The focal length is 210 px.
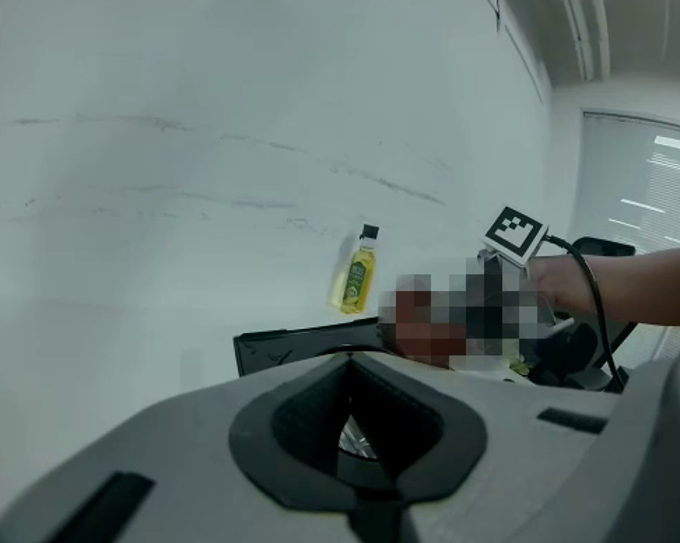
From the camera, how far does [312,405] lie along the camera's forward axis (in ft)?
0.25

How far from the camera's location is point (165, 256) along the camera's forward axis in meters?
0.30

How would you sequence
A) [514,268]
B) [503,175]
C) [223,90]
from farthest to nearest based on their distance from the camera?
[503,175] > [223,90] > [514,268]

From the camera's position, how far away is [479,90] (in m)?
0.53

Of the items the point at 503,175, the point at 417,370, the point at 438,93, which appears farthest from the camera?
the point at 503,175

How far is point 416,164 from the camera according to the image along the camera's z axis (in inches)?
19.68

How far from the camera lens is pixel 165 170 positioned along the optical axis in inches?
9.98

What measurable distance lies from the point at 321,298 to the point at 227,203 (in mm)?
289

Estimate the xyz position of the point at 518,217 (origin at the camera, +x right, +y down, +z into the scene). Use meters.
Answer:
(0.216, -0.061, 0.204)

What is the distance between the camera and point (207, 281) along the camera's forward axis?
1.161 ft

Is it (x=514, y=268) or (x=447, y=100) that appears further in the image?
(x=447, y=100)

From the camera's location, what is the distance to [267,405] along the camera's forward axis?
0.198 ft

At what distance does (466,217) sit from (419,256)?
29.4 centimetres

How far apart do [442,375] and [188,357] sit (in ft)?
1.05

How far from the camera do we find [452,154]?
562 millimetres

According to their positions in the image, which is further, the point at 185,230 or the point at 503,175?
the point at 503,175

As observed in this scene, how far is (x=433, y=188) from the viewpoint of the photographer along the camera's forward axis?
1.854ft

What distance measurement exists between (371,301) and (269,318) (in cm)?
28.9

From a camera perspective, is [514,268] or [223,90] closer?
[514,268]

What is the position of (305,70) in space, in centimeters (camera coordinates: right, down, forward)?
(-6.6, -36.7, 28.8)

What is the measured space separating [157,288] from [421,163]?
670 mm

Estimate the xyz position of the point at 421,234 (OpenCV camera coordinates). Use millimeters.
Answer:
(249, -110, 608)

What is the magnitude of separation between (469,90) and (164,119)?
872mm
